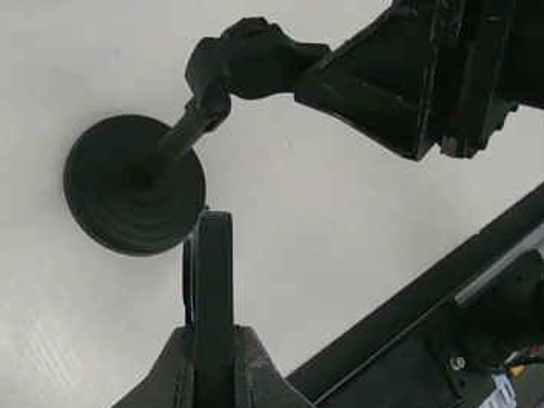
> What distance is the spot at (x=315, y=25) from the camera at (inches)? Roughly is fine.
24
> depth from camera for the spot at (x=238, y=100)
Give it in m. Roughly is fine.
0.54
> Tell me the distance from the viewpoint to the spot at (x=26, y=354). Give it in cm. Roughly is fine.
39
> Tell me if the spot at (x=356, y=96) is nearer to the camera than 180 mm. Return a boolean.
False
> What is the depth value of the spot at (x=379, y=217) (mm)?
589
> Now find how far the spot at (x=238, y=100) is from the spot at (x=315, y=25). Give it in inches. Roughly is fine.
5
